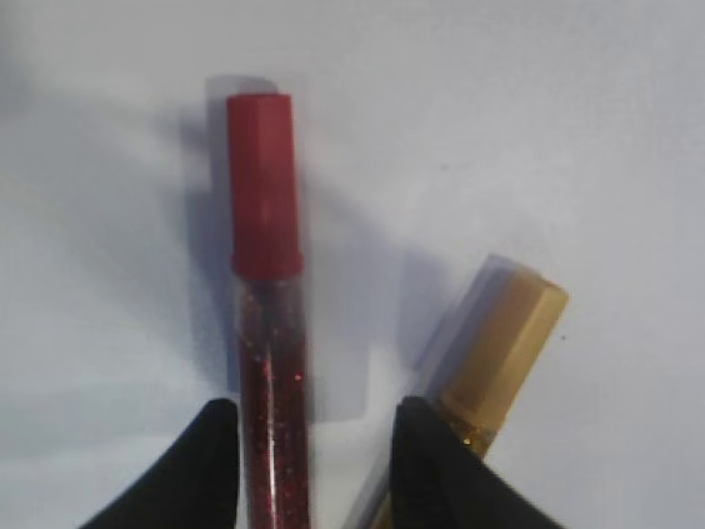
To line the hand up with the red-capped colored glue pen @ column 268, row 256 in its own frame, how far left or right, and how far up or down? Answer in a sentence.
It's 1.0 centimetres to the left and 3.9 centimetres up.
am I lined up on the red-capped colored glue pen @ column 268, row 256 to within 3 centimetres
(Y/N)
N.
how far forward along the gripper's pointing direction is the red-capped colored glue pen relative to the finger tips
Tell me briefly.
Close to 0.8 centimetres.
